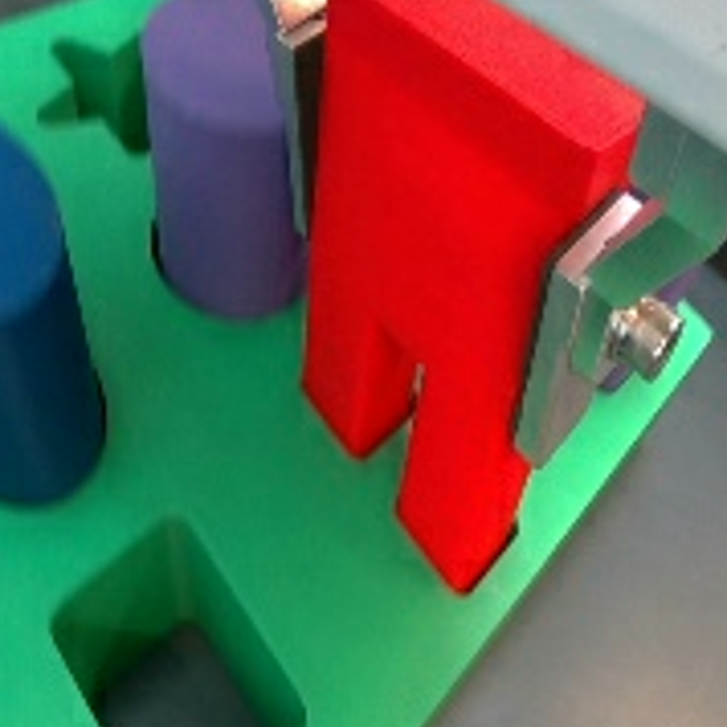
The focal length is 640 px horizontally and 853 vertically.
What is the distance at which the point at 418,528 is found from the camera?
159 millimetres

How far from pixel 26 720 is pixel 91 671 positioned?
40 mm

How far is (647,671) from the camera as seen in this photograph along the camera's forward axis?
0.205m

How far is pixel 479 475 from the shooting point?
137 millimetres

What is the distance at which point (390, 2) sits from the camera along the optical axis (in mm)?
120

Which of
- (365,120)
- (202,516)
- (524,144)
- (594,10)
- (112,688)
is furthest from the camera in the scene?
(112,688)

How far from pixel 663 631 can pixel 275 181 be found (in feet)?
0.564

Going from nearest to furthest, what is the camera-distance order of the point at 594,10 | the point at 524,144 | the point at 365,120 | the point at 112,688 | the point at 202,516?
1. the point at 594,10
2. the point at 524,144
3. the point at 365,120
4. the point at 202,516
5. the point at 112,688

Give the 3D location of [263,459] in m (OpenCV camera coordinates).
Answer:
(-0.025, 0.018, 0.161)

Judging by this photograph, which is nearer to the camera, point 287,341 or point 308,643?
point 308,643

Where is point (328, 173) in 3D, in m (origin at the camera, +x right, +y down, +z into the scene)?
(-0.007, -0.031, 0.143)

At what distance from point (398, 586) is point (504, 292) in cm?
6.5

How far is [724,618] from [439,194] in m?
0.179

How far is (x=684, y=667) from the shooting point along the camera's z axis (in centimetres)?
20.8

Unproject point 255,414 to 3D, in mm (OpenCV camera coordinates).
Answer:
(-28, 10, 168)

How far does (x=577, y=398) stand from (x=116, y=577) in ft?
0.348

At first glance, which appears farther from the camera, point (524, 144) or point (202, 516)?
point (202, 516)

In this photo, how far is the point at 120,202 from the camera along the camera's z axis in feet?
0.646

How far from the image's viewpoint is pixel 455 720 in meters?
0.186

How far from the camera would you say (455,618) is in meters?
0.153

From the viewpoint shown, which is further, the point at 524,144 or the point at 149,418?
the point at 149,418

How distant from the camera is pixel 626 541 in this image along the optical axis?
9.03 inches

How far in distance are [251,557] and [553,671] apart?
0.361ft
